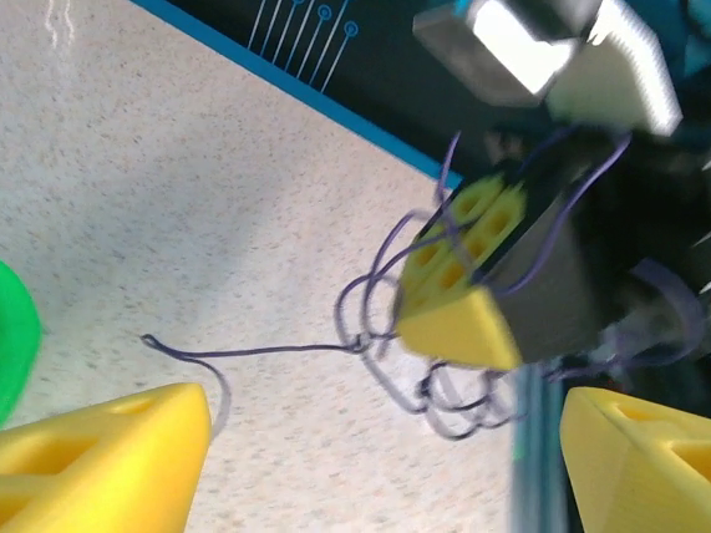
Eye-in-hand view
Prompt: how far in front of the tool tip is the green basket at pixel column 9, row 315, along the approach
Response: 11 centimeters

Prompt: how far is the green basket at pixel column 9, row 315 off the gripper centerline, left or right?
Response: Left 17 centimeters

